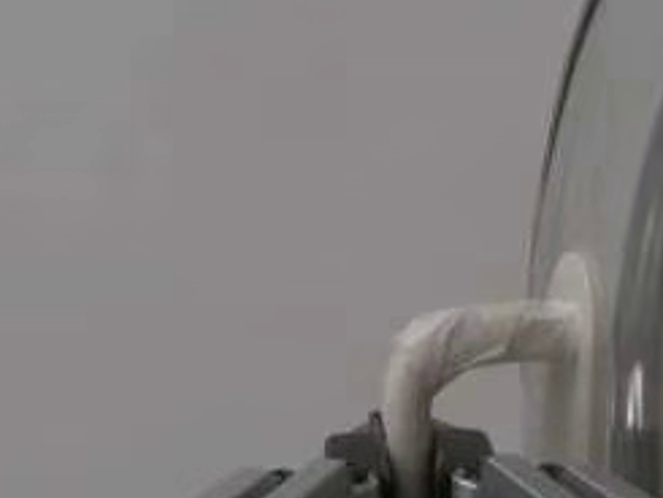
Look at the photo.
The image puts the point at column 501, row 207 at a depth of fifty-five centimetres.
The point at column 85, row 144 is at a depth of fifty-one centimetres.
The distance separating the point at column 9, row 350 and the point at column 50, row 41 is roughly eighteen centimetres.
